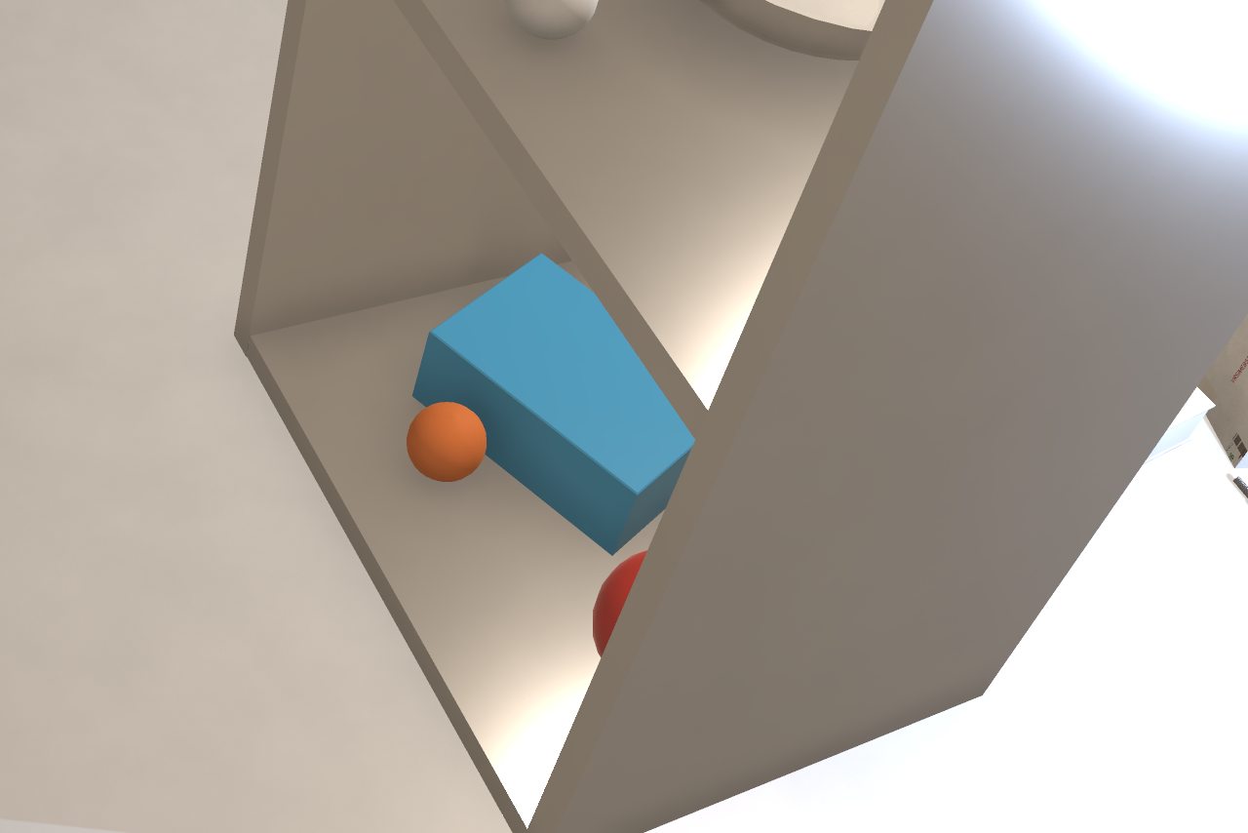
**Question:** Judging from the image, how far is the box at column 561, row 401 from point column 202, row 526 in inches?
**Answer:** 8

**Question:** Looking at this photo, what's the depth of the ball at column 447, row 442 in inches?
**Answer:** 42

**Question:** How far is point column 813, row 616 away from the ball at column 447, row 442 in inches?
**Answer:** 10

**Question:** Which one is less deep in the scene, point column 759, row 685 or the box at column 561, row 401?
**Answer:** point column 759, row 685

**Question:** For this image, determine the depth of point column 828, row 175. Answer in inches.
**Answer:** 26

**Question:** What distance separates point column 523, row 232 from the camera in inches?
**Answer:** 47

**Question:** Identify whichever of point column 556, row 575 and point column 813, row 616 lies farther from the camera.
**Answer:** point column 556, row 575

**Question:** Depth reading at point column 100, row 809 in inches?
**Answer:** 37

